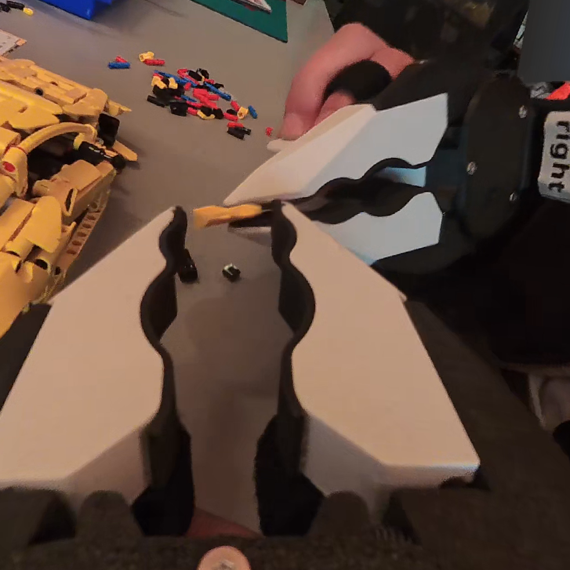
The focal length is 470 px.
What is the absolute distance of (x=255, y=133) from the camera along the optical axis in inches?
17.41

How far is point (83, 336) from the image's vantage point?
0.083 metres

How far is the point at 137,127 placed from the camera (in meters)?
0.353

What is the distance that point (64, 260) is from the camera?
0.706 ft

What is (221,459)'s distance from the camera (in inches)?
7.80

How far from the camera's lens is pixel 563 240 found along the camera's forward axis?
32.0 centimetres

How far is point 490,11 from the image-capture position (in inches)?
43.58

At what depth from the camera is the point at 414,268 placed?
0.689 feet

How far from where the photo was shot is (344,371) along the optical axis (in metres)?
0.082
